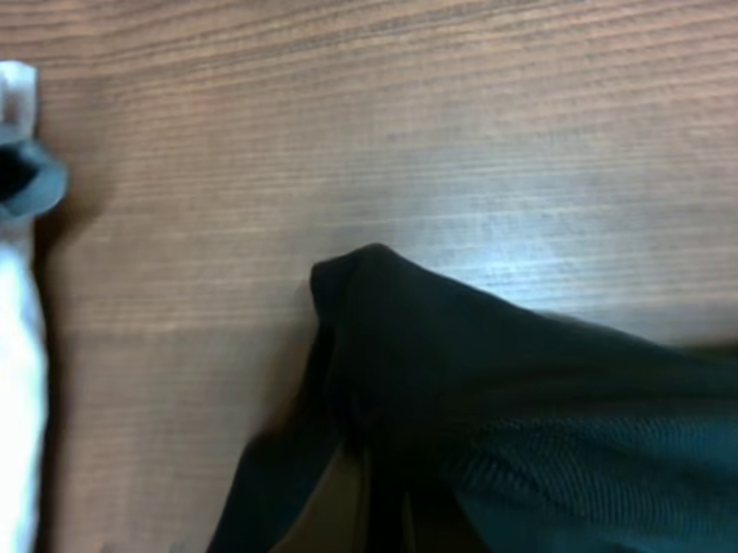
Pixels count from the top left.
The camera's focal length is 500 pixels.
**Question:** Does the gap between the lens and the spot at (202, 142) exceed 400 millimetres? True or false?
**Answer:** false

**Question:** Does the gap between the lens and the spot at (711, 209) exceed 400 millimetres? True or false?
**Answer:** false

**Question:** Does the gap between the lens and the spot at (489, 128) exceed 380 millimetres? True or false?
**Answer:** false

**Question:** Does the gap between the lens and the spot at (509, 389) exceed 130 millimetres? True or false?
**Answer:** true

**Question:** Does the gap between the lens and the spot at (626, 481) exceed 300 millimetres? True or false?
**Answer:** false

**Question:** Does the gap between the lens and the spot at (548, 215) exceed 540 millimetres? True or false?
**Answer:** false

